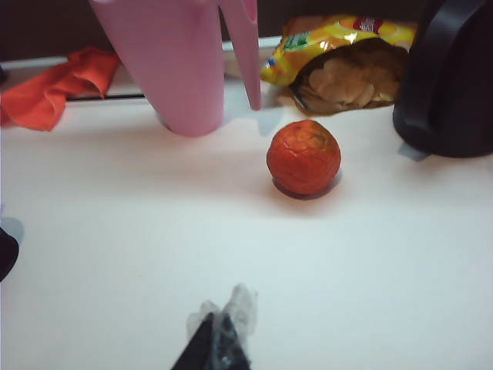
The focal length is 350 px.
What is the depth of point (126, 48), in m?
0.381
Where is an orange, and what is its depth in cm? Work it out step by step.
Position in the image: (303, 154)
Opposite edges: (274, 136), (332, 178)
Size in pixels = sqrt((332 - 274)**2 + (178 - 136)**2) = 72 px
Real size ~ 7.1 cm
Distance from the camera = focal length * real size / size in pixels = 350 * 7.1 / 72 = 34.5 cm
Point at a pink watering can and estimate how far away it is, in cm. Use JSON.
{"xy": [165, 40], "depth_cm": 35.8}
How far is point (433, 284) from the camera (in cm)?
28.4
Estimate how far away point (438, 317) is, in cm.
26.6
